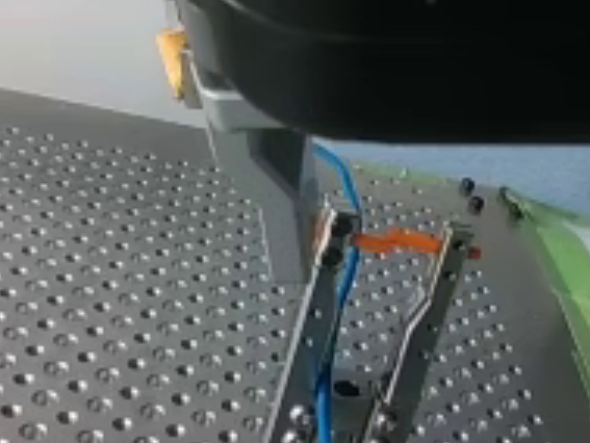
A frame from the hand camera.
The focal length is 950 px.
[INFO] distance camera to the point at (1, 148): 57 centimetres
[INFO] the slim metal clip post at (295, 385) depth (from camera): 20 centimetres
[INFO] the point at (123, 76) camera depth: 112 centimetres
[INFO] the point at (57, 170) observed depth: 56 centimetres
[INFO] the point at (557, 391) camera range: 46 centimetres
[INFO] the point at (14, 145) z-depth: 58 centimetres
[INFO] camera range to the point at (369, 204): 61 centimetres
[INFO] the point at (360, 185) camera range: 64 centimetres
